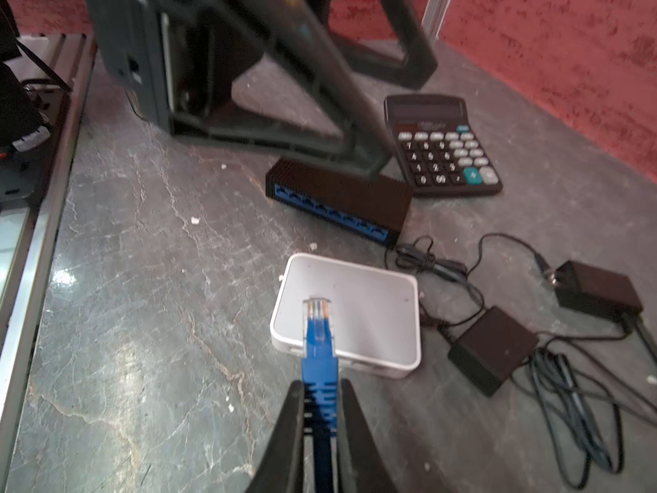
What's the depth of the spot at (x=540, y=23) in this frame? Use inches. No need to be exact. 20 inches, roughly.
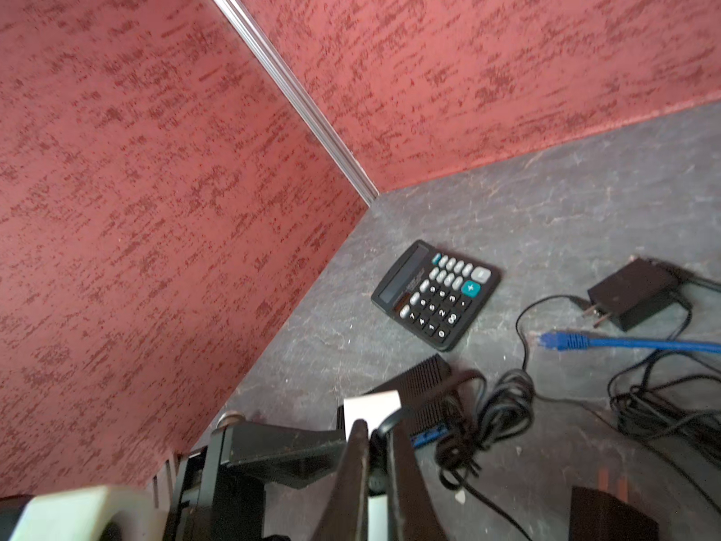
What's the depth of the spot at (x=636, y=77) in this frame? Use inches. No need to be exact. 15 inches, roughly.
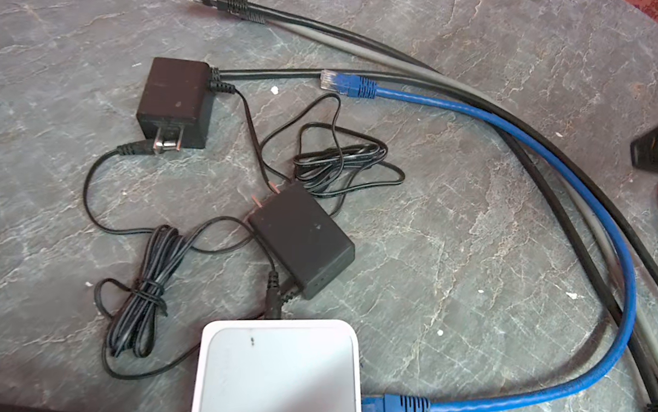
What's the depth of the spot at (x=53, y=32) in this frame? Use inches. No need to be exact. 12 inches, roughly.
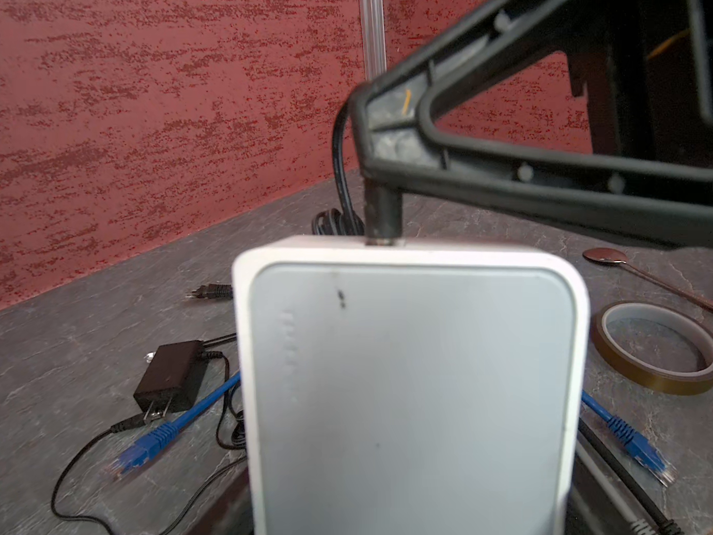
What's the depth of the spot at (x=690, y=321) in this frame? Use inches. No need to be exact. 11 inches, roughly.
